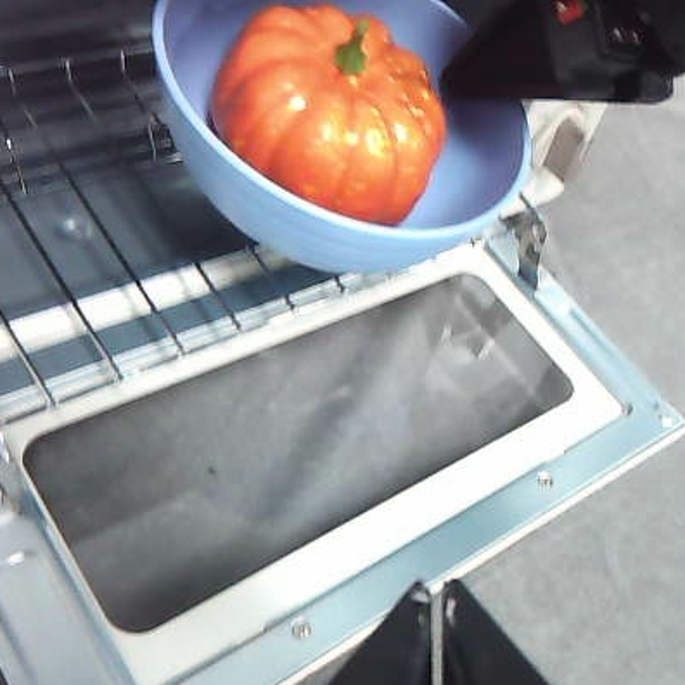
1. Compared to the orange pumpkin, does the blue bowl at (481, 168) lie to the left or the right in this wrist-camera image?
Right
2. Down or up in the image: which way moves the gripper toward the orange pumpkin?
Up
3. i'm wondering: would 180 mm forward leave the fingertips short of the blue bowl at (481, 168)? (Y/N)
Y
